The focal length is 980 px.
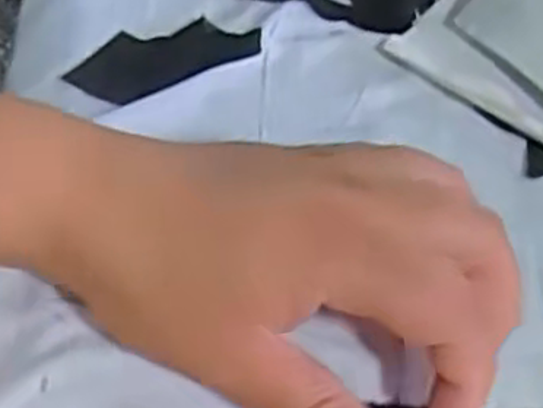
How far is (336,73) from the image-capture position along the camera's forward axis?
350 mm

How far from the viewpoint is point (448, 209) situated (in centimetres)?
27.1

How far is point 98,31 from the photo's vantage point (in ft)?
1.123

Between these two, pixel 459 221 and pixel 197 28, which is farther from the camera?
pixel 197 28

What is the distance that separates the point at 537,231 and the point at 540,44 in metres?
0.069

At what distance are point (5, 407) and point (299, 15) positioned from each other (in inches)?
6.84

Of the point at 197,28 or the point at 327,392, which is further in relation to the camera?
the point at 197,28

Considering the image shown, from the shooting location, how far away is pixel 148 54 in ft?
1.129

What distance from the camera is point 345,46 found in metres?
0.357

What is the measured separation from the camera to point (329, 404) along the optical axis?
26.1 cm

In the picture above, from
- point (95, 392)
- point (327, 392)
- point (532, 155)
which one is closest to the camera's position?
point (327, 392)

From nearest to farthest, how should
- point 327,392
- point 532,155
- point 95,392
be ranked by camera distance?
point 327,392 < point 95,392 < point 532,155

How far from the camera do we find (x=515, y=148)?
345mm

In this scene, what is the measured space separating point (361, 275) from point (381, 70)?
0.117 meters

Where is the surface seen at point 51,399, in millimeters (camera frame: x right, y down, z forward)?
(-64, 57, 282)

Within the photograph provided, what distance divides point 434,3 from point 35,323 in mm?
189

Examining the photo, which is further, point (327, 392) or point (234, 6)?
point (234, 6)

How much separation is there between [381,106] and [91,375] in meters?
0.138

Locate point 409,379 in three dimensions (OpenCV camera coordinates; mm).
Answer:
(42, 54, 302)

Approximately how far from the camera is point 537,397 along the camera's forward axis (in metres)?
0.304

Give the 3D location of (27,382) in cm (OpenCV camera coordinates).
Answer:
(-7.1, 5.2, 28.2)

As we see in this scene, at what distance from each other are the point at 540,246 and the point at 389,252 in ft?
0.299

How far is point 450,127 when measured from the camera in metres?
0.345
